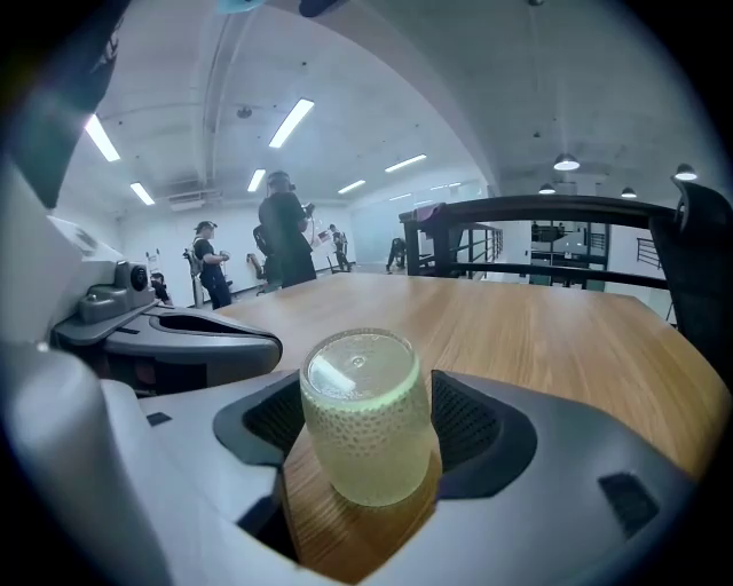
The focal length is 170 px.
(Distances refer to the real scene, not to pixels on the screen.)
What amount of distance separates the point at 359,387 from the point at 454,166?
5541 millimetres

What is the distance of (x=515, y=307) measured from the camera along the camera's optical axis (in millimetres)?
285

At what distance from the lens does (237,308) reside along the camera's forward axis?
0.531 meters

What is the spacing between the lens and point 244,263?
4.543 meters

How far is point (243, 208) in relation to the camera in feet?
13.804

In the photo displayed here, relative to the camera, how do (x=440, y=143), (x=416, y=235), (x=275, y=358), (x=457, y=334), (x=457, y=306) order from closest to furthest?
(x=275, y=358) < (x=457, y=334) < (x=457, y=306) < (x=416, y=235) < (x=440, y=143)

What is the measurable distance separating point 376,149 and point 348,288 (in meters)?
4.821

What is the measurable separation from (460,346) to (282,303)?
0.515 meters

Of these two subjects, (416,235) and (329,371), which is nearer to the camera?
(329,371)

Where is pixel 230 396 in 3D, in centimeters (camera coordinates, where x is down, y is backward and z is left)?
(3.9, -4.6, 4.9)

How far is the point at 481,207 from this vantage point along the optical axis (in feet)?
1.669

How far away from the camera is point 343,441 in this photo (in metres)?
0.061

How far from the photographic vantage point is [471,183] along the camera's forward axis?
148.88 inches

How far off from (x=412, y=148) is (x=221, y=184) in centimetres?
529.0

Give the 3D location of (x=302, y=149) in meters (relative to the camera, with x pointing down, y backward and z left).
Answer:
(-3.287, -3.287, 1.519)

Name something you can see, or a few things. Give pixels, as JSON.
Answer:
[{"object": "cup", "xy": [362, 401]}]

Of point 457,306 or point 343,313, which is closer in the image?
point 457,306

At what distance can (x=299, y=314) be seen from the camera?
1.375 ft
